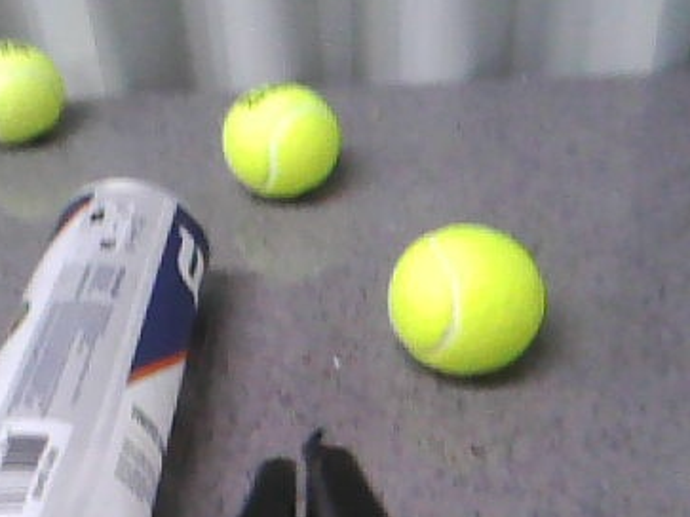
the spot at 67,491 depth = 29.6 centimeters.
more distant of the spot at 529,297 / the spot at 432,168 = The spot at 432,168.
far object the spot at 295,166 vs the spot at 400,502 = The spot at 295,166.
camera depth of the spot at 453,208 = 53.9 centimeters.
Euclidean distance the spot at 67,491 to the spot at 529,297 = 20.3 centimeters.
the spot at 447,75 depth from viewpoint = 68.5 centimeters.
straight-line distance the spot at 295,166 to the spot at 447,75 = 20.7 centimeters.
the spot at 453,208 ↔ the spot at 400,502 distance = 21.6 centimeters.
